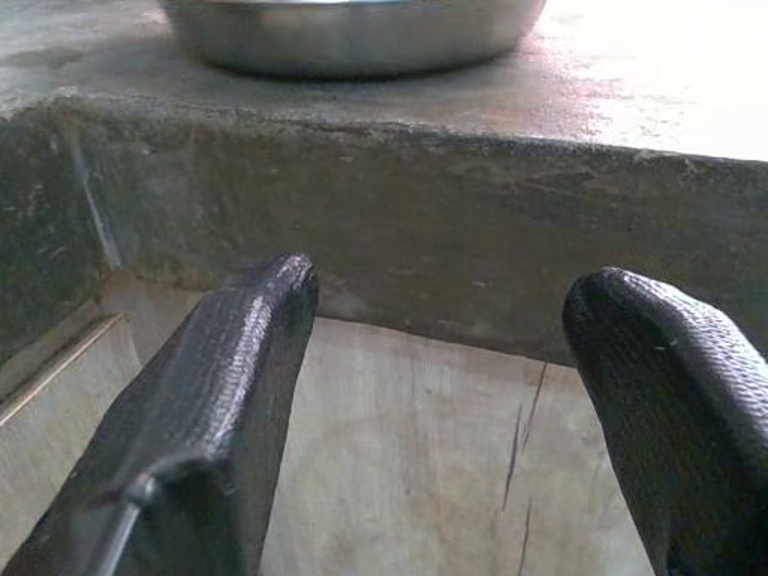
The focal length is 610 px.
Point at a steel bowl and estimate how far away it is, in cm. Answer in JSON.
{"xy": [358, 36], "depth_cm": 19.2}
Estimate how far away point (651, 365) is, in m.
0.075
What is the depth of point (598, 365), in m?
0.091
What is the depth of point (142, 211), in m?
0.220
